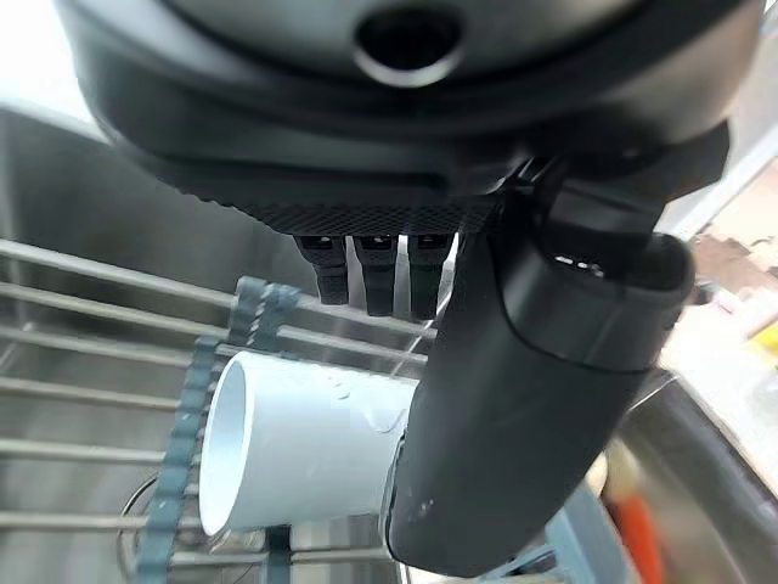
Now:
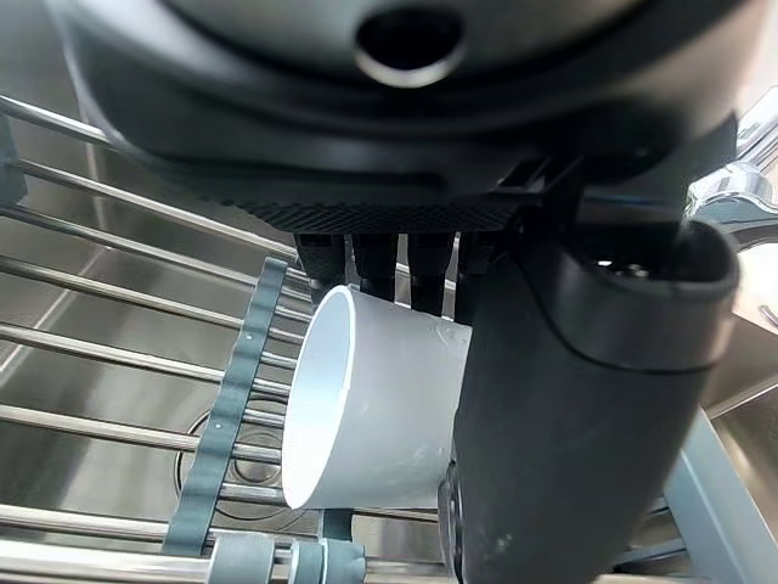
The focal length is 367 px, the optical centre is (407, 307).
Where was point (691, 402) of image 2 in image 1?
on the gripper
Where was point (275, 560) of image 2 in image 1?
out of view
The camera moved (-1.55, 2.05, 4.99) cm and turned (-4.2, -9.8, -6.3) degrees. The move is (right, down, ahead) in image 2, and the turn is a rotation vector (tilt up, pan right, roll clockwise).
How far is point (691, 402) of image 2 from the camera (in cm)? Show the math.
In image 1: it moves with the camera, so can't triangulate
Depth ≈ 5.4 cm
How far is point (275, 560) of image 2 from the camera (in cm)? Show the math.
In image 1: out of view, so can't triangulate
Depth ≈ 10.8 cm
